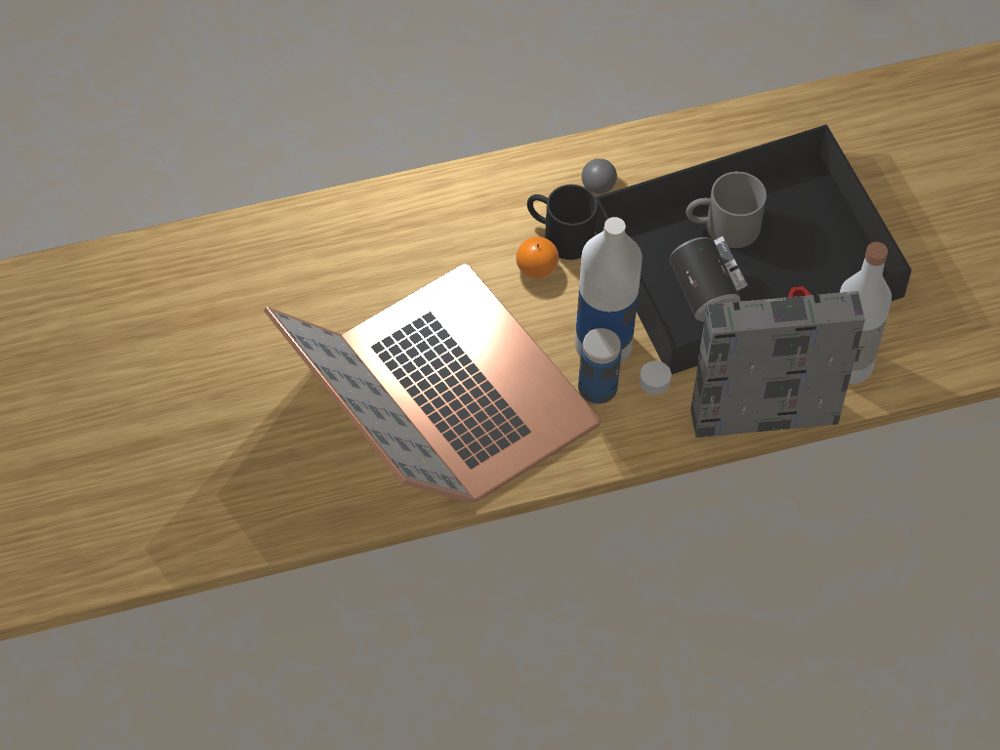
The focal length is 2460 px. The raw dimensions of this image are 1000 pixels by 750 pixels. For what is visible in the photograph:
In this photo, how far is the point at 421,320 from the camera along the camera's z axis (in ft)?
12.361

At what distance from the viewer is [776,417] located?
3656mm

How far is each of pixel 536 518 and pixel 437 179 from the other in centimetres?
73.4

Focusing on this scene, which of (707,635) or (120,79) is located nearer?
(707,635)

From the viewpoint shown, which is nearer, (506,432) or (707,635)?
(506,432)

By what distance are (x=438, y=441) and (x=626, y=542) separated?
0.778 metres

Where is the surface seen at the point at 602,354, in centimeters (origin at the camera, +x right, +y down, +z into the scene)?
(15.0, -2.9, 360.3)

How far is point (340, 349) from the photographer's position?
3.683 m

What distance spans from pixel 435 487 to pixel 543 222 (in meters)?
0.563

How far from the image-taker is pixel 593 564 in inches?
169.90

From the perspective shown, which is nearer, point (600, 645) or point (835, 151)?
point (835, 151)

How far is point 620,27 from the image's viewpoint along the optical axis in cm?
496.2

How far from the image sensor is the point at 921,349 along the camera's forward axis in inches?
148.43

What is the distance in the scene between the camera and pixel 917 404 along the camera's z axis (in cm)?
371.7

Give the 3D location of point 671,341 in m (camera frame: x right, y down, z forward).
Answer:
(0.257, -0.050, 3.681)

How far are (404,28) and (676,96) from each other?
566 millimetres

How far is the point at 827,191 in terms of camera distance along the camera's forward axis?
392.2 centimetres
